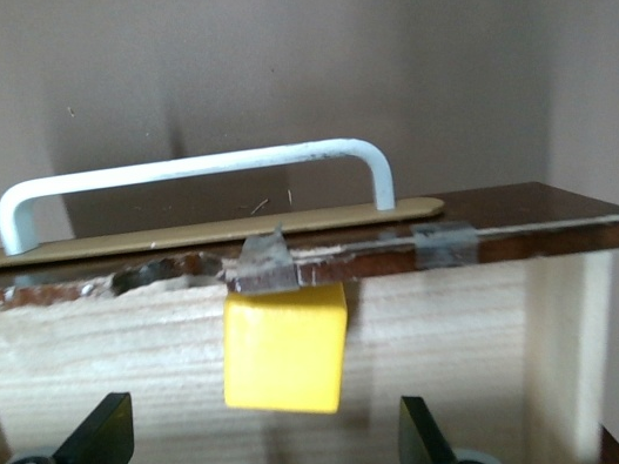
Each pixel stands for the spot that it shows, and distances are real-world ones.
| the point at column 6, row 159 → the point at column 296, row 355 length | 0.290m |
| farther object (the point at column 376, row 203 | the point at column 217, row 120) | The point at column 217, row 120 |
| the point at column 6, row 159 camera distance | 0.338m |
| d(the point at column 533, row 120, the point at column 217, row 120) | 0.225m |
